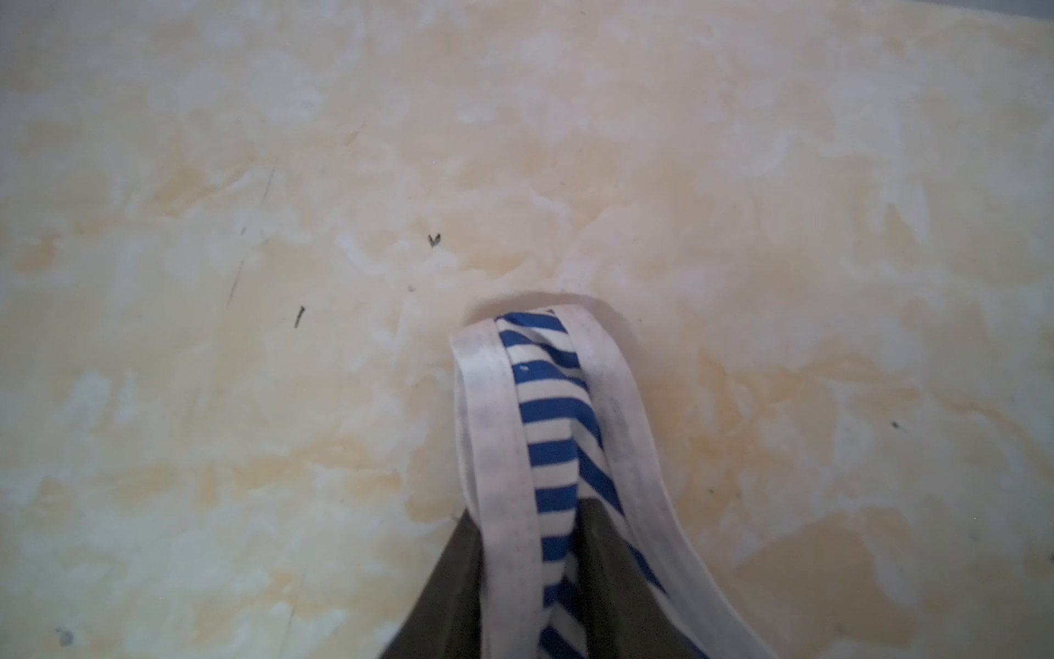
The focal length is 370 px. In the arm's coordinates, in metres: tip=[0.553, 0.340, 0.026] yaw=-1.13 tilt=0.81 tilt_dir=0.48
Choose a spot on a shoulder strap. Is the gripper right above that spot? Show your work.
Shoulder strap: pixel (536, 435)
Where the gripper would land: (529, 536)
Offset right in the picture ≈ 0.002 m
Offset up in the picture ≈ 0.022 m
Picture right, in the arm's axes = (cos(yaw), sin(yaw)) = (cos(-1.13), sin(-1.13)) = (0.427, -0.904)
Picture up, in the arm's axes = (-sin(yaw), cos(yaw)) = (0.904, 0.427)
Move = offset right × picture right + offset up × picture up = 0.002 × (0.427, -0.904) + 0.022 × (0.904, 0.427) = (0.021, 0.008) m
Target = tip + move = (0.553, 0.340) + (0.021, 0.008) = (0.574, 0.348) m
Length of the move = √(0.021² + 0.008²) = 0.022 m
Lined up (within 0.02 m)? 0.022 ≥ 0.02, so no
